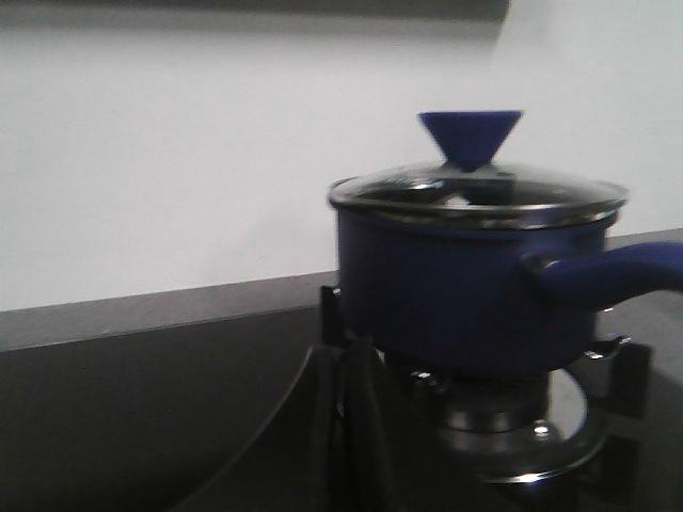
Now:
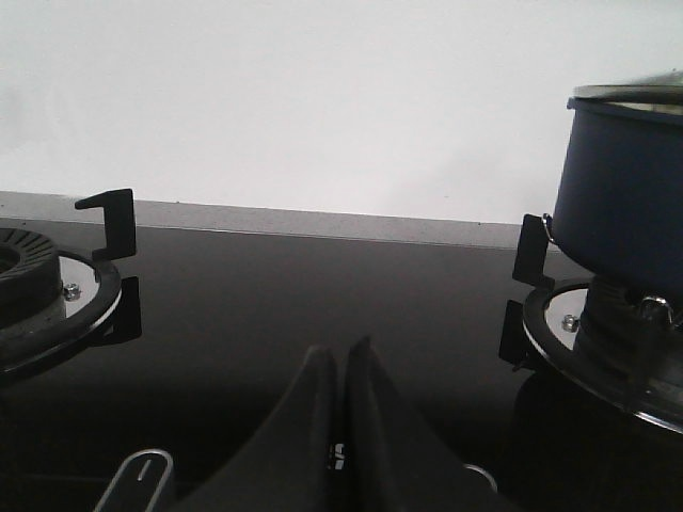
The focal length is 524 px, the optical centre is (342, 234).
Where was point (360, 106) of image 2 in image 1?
[156, 185]
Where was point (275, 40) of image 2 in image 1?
[48, 130]
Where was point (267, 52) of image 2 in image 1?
[41, 144]
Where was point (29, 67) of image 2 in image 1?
out of view
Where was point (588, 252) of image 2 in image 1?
[366, 332]
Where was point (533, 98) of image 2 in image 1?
[322, 158]
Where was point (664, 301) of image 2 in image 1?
[426, 374]
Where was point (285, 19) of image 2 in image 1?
[56, 109]
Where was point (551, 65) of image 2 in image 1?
[332, 127]
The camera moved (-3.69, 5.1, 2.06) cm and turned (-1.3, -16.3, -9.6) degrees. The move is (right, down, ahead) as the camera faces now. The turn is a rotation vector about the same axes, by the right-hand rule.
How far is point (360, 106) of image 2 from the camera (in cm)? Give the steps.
Match in image 1: (156, 185)
Lens distortion: small
With the camera's turn undone = (156, 185) rotated by (1.3, 16.3, 9.6) degrees = (322, 159)
Disparity in y = 159 − 106 = 53 px
Pixels from centre = 159 − 234 = -75 px
Depth = (focal length × move down − pixels from centre × move ahead) / disparity = (524 × 5.1 − (-75) × 2.06) / 53 = (2672.4 − (-154.5)) / 53 = 2826.9 / 53 = 53.3 cm
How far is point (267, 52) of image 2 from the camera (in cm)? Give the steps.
Match in image 1: (41, 144)
Lens distortion: small
With the camera's turn undone = (41, 144) rotated by (1.3, 16.3, 9.6) degrees = (231, 109)
Disparity in y = 109 − 52 = 57 px
Pixels from centre = 109 − 234 = -125 px
Depth = (focal length × move down − pixels from centre × move ahead) / disparity = (524 × 5.1 − (-125) × 2.06) / 57 = (2672.4 − (-257.5)) / 57 = 2929.9 / 57 = 51.4 cm
